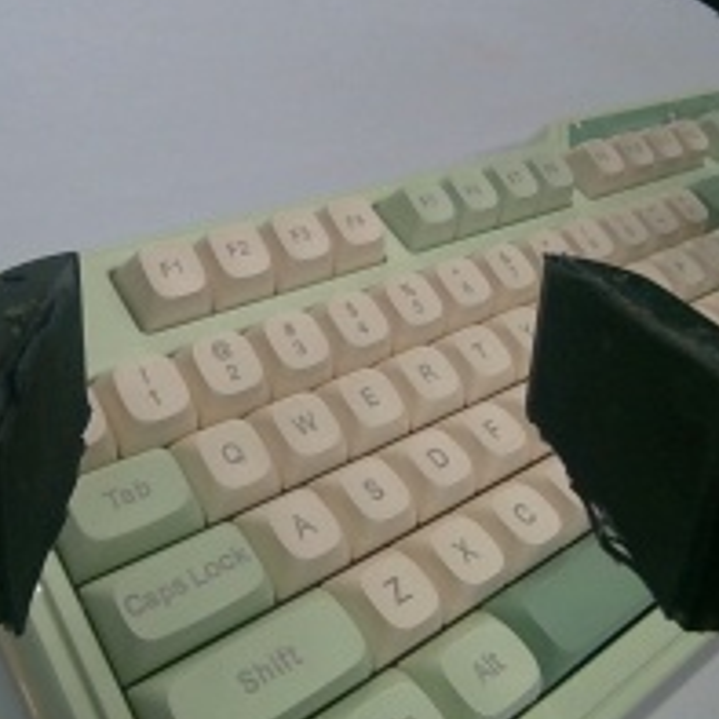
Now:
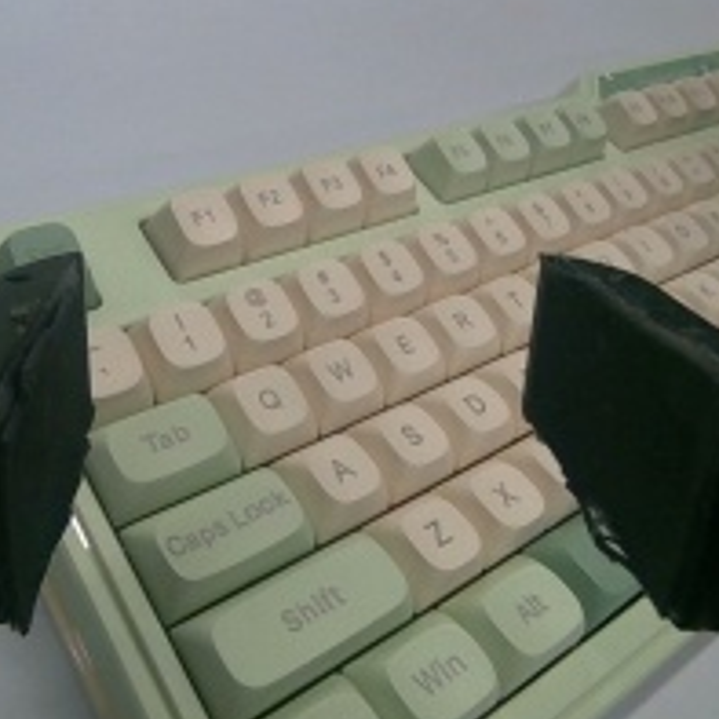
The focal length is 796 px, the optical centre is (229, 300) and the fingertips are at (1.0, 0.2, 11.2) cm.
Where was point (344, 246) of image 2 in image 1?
[310, 297]
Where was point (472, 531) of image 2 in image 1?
[431, 587]
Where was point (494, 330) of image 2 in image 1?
[458, 381]
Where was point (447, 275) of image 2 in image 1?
[412, 326]
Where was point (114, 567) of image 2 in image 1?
[73, 626]
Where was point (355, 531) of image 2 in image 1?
[316, 586]
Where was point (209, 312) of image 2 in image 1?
[174, 364]
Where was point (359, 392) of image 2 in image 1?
[322, 446]
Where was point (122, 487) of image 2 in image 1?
[82, 544]
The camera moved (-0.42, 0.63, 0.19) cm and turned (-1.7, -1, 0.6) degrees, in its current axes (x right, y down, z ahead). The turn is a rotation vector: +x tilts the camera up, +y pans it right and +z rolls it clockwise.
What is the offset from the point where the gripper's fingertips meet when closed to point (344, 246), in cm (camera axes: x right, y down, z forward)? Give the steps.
Same point in image 1: (310, 297)
Lens distortion: small
Corrected for the turn = (310, 297) rotated by (1.7, 1, -0.6) degrees = (324, 272)
Disparity in y = 272 - 246 = 26 px
Pixels from centre = 272 - 300 = -28 px
Depth = (focal length * move down - pixels from centre * move ahead) / disparity = (796 * 0.63 - (-28) * 0.19) / 26 = (501.48 - (-5.32)) / 26 = 506.8 / 26 = 19.5 cm
Right of the camera = (x - centre x) * depth / focal length = (344 - 229) * 19.5 / 796 = 2.8 cm
Down from the camera = (y - centre y) * depth / focal length = (246 - 300) * 19.5 / 796 = -1.3 cm
From the fingertips = (right, down, depth) - fingertips = (2.8, -1.3, 19.5) - (1.0, 0.2, 11.2) = (1.8, -1.5, 8.3) cm
Between the fingers? no
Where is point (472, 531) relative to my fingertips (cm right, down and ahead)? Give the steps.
Same point in image 1: (431, 587)
Lens distortion: small
Corrected for the turn = (431, 587) rotated by (1.7, 1, -0.6) degrees = (447, 560)
Disparity in y = 560 - 531 = 29 px
Pixels from centre = 560 - 300 = 260 px
Depth = (focal length * move down - pixels from centre * move ahead) / disparity = (796 * 0.63 - 260 * 0.19) / 29 = (501.48 - 49.4) / 29 = 452.08 / 29 = 15.6 cm
Right of the camera = (x - centre x) * depth / focal length = (472 - 229) * 15.6 / 796 = 4.8 cm
Down from the camera = (y - centre y) * depth / focal length = (531 - 300) * 15.6 / 796 = 4.5 cm
From the fingertips = (right, down, depth) - fingertips = (4.8, 4.5, 15.6) - (1.0, 0.2, 11.2) = (3.8, 4.3, 4.4) cm
Between the fingers? no
